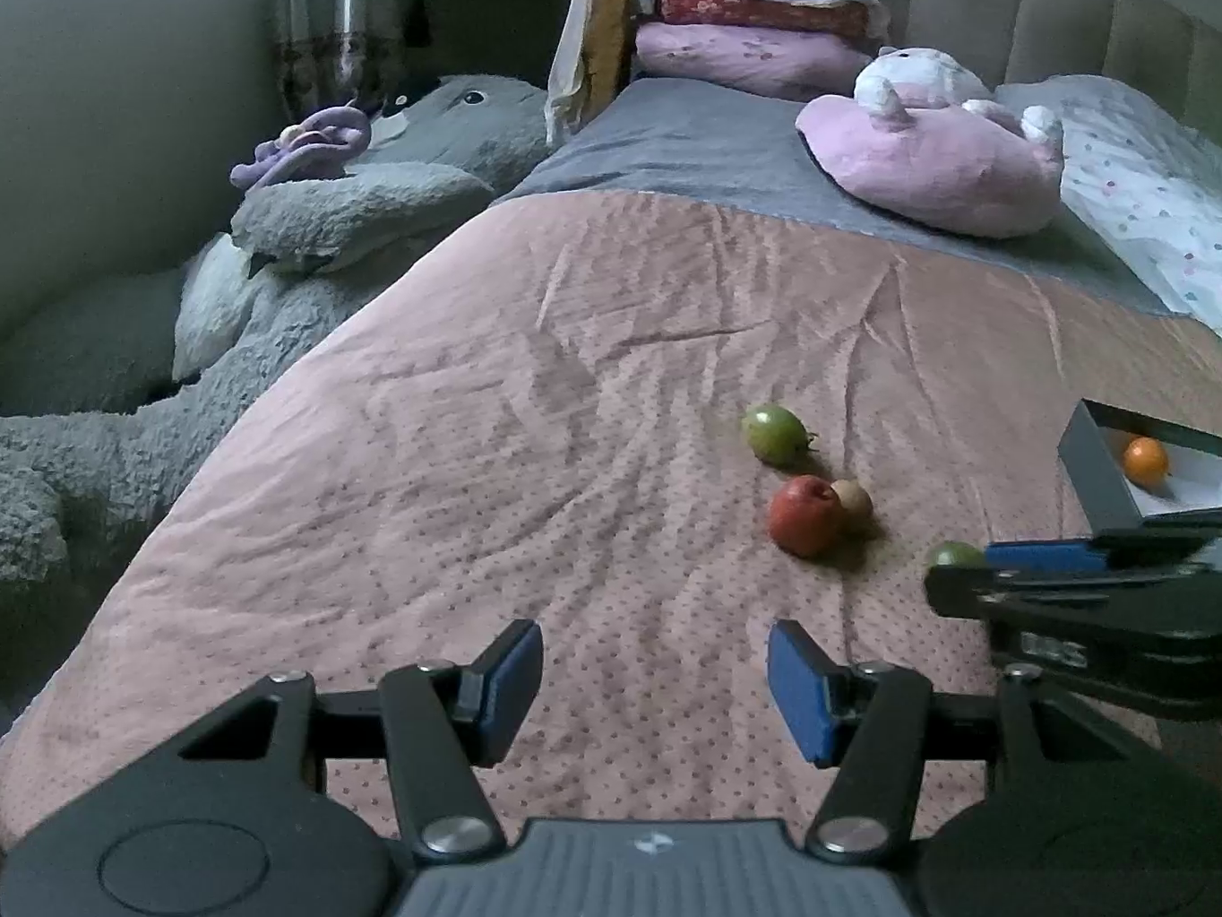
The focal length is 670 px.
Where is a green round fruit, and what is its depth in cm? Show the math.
Location: (774, 432)
Edges: (753, 407), (795, 460)
Apparent size = √((795 - 753)² + (460 - 407)²) = 68 px
Physical size ≈ 3.6 cm
Depth = focal length × physical size / apparent size = 670 × 3.6 / 68 = 35.5 cm
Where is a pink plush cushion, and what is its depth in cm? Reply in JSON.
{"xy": [779, 64], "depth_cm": 108.1}
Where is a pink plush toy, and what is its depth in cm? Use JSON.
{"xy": [924, 145], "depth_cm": 61.5}
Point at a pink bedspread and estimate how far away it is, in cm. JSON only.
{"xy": [515, 436], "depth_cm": 34.3}
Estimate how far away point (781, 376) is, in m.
0.420
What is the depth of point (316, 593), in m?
0.253
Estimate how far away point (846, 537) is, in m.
0.330
